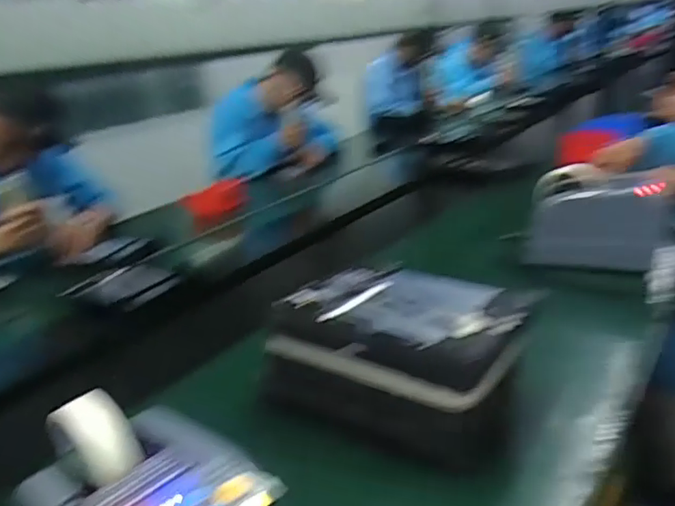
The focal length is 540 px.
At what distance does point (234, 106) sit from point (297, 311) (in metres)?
1.744

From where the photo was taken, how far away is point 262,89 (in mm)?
2140

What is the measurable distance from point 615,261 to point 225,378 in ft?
2.078

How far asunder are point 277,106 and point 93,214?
874 millimetres

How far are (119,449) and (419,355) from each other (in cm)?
25.2

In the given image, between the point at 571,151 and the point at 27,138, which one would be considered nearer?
the point at 27,138

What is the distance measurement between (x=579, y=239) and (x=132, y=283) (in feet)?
2.989

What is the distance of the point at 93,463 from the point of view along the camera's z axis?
1.228ft

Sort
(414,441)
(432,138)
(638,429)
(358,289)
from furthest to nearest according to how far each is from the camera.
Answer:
(432,138) > (638,429) > (358,289) > (414,441)

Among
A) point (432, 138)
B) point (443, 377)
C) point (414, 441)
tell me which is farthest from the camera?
point (432, 138)

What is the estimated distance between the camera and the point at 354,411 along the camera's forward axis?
0.557m

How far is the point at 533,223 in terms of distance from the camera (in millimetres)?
921

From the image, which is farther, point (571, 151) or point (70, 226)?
point (571, 151)

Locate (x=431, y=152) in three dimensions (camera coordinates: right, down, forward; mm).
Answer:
(391, -417, 2243)

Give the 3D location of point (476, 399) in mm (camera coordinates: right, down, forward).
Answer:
(123, 129, 476)

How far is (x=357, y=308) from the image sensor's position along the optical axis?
1.887ft

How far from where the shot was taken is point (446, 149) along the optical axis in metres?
2.300

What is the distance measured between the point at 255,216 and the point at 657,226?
113.9cm

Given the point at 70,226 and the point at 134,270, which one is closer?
the point at 134,270

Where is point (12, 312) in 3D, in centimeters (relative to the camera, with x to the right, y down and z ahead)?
(-66.0, 12.1, 111.7)

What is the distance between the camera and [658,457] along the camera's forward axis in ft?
3.783

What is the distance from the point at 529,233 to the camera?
0.928 meters

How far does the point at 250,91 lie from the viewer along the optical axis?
2.160 meters
